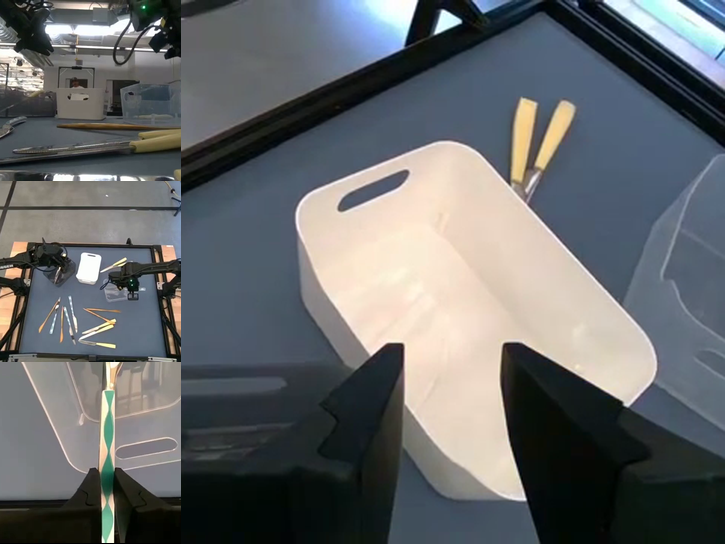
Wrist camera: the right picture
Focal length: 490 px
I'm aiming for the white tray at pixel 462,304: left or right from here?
right
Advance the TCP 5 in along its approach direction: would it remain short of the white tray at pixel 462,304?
yep
